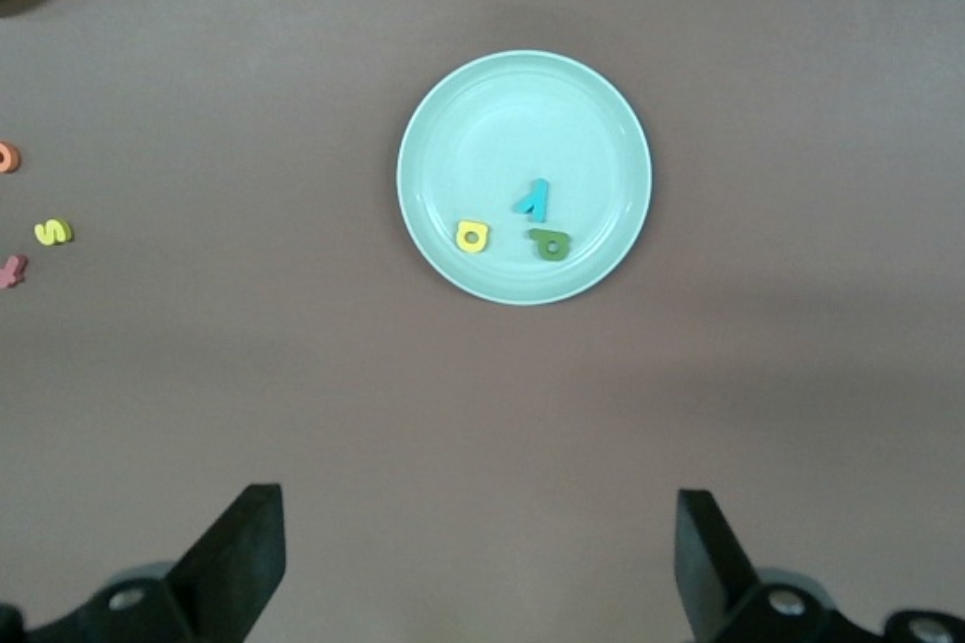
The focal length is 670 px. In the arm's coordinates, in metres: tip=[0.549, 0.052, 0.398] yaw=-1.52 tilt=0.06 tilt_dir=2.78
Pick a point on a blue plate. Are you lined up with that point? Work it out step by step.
Blue plate: pixel (523, 180)
Spot straight below the gripper: (524, 248)
Error right in the image ~ -0.001 m
Error up in the image ~ 0.056 m
Image right, in the arm's axes = (cos(yaw), sin(yaw)) = (cos(-1.52), sin(-1.52)) = (0.051, -0.999)
Image up, in the arm's axes = (-sin(yaw), cos(yaw)) = (0.999, 0.051)
Move = error right * image right + error up * image up = -0.001 * (0.051, -0.999) + 0.056 * (0.999, 0.051) = (0.056, 0.004) m
Goal = tip + move = (0.549, 0.052) + (0.056, 0.004) = (0.605, 0.056) m
Length of the move = sqrt(0.056**2 + 0.004**2) = 0.056 m
Lined up (within 0.02 m)? 0.056 >= 0.02, so no
